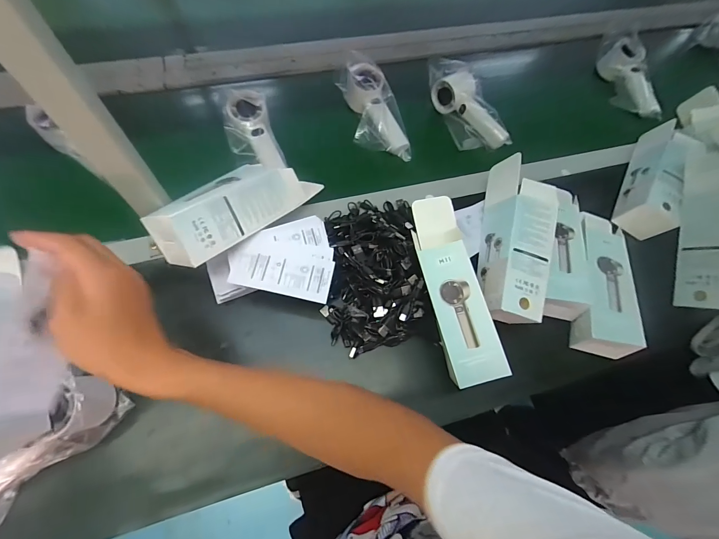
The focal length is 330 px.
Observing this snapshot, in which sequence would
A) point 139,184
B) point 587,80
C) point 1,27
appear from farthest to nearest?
point 587,80 → point 139,184 → point 1,27

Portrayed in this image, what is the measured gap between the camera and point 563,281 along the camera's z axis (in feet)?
1.398

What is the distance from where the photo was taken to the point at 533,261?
42.1 cm

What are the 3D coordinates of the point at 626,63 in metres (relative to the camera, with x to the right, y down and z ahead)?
(0.537, -0.414, 0.660)

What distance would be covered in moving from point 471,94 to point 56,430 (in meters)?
0.731

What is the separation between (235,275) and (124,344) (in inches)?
6.15

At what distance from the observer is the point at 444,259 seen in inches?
14.93

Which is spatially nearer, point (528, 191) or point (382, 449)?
point (382, 449)

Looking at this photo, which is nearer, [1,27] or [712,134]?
[1,27]

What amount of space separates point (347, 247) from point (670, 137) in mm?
592

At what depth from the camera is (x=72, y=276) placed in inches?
9.27

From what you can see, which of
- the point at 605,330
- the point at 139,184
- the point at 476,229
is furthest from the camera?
the point at 476,229

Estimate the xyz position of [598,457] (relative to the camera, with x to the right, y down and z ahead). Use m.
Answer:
(0.402, 0.316, 0.553)

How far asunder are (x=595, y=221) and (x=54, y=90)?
24.54 inches

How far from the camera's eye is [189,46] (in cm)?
90.2

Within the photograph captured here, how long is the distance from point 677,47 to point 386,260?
3.530ft

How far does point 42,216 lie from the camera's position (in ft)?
2.116

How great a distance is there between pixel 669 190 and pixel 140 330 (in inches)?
27.94

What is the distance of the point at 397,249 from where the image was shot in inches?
17.36

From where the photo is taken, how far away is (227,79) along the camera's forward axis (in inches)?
23.86

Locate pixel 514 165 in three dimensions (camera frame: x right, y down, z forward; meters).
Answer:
(0.222, -0.148, 0.468)

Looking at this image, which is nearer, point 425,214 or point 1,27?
point 1,27

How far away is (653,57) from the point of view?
0.932 m
